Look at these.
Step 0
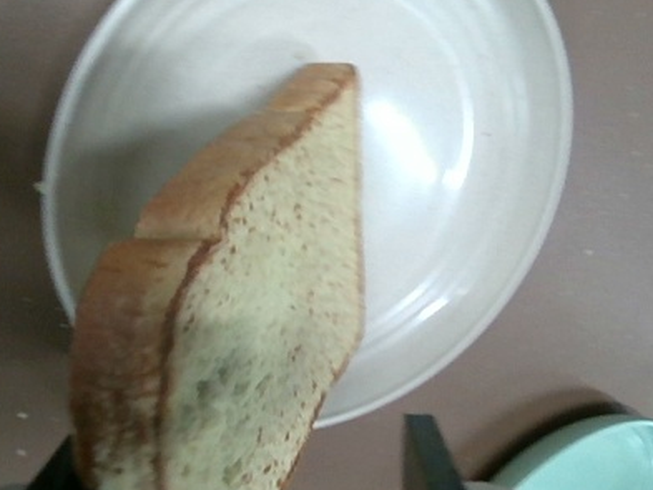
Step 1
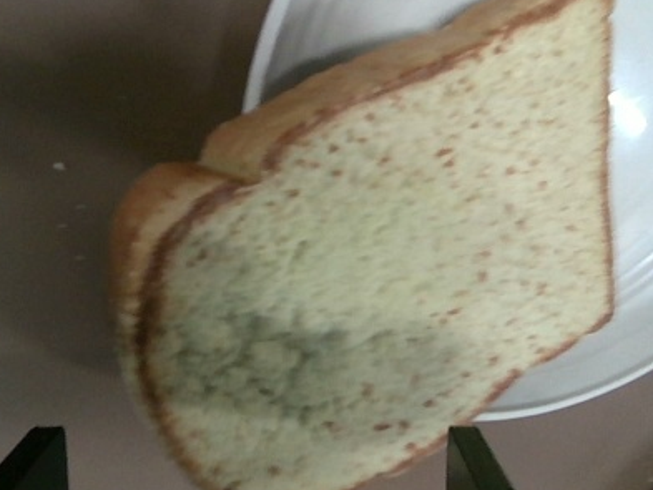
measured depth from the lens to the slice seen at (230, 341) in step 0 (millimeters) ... 137
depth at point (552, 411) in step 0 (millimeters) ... 384
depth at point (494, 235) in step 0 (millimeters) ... 286
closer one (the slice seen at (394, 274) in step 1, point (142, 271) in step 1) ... point (142, 271) in step 1
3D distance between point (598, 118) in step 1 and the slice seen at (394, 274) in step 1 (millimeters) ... 64
